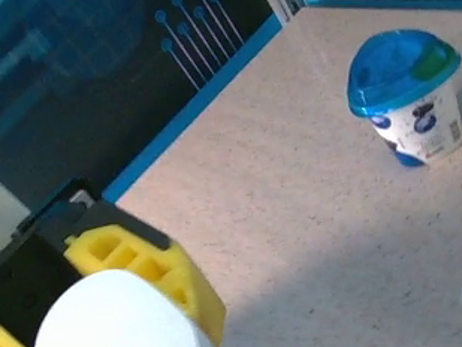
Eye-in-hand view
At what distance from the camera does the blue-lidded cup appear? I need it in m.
0.506
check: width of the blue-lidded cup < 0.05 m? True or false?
False.
